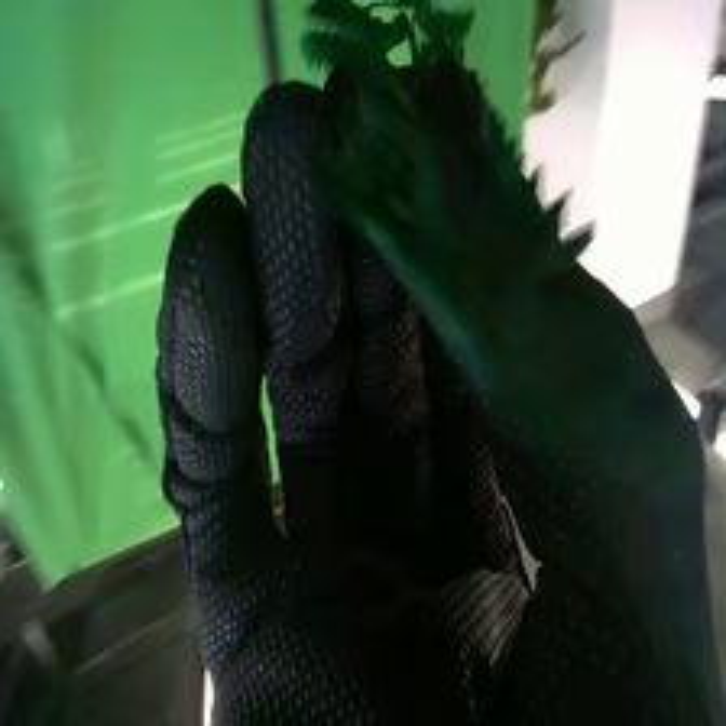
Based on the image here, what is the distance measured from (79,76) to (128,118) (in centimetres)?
11.9

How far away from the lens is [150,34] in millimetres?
1030

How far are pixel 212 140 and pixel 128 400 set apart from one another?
0.57m

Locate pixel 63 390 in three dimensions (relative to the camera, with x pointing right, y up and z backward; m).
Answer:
(-0.954, -0.053, -1.141)

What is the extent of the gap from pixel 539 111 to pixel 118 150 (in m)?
2.31

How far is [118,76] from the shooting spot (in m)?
1.03

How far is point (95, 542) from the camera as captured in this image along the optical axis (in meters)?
1.28

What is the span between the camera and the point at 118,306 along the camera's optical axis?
3.791 feet

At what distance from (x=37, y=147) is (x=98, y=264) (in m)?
0.22

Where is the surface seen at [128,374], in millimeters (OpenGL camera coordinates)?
(-793, -26, -1209)

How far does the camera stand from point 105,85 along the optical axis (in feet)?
3.35

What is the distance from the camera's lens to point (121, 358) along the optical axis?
119.1cm

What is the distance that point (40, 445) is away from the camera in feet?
3.76

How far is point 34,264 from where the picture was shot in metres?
1.05

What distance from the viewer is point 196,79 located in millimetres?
1098

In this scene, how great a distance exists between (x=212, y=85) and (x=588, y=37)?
2.15 m

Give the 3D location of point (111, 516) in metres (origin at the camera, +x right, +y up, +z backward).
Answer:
(-0.900, -0.311, -1.283)

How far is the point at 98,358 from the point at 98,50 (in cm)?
51.9
